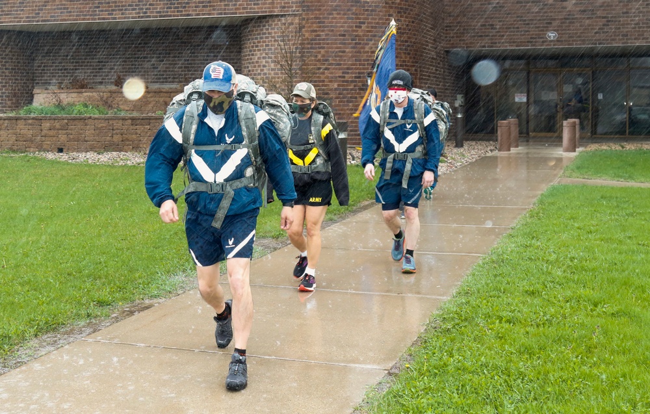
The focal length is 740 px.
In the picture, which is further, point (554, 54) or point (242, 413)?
point (554, 54)

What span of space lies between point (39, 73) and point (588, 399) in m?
24.7

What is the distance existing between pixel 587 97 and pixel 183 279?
23.8 metres

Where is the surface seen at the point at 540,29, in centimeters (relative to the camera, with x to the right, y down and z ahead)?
(710, -584, 2431)

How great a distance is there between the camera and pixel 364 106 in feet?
46.9

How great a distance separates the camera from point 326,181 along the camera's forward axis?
6.57m

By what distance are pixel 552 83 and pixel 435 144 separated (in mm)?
22538

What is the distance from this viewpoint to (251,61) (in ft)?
69.9

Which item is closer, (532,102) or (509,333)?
(509,333)

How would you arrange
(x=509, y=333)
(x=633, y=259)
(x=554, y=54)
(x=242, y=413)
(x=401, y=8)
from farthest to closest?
(x=554, y=54) > (x=401, y=8) > (x=633, y=259) > (x=509, y=333) > (x=242, y=413)

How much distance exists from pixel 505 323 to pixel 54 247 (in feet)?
16.8

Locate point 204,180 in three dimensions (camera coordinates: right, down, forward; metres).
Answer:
(-0.72, -0.16, 4.43)

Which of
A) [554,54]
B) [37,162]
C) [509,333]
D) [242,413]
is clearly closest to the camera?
[242,413]

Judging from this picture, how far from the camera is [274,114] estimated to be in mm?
4980

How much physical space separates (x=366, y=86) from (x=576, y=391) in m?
17.2

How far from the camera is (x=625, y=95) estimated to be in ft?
89.0

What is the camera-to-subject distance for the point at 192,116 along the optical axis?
4.42m

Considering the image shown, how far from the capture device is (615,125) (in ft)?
90.6

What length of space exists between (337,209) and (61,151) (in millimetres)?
11787

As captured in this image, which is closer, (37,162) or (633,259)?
(633,259)

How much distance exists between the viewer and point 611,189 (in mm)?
12188

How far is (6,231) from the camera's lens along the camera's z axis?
9023mm

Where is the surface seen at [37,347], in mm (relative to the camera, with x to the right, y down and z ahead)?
(-1972, 963, 5062)
